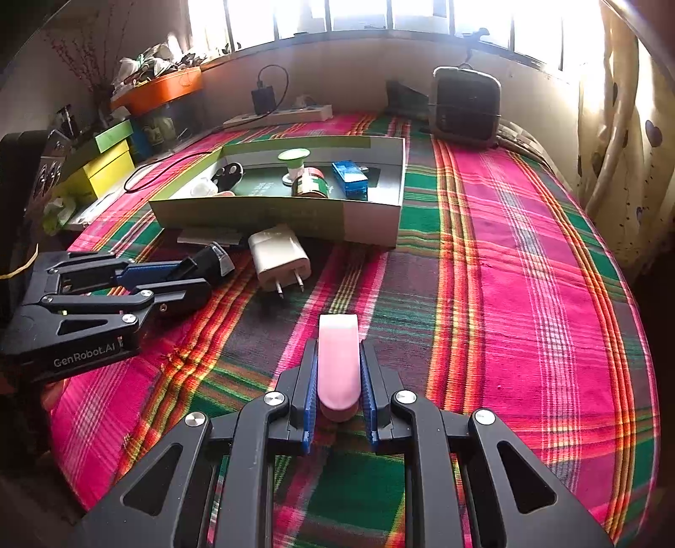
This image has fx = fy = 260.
Give an estimate of the distance between point (255,357) and point (338,437). Answer in cm.
approximately 6.2 cm
need distance point (229,113) to point (547,313)
Answer in cm.
approximately 81.3 cm
If I'm looking through this camera, how far away is point (338,437) in cm?
approximately 10.2 cm
Judging from the image, how far is point (380,377) from point (403,400) in cm?
approximately 1.5 cm
Which is at a greater distance from the camera, point (403,400) or point (179,333)?
point (179,333)
Depth estimate for point (547,313), please. Answer in cm.
approximately 13.1 cm
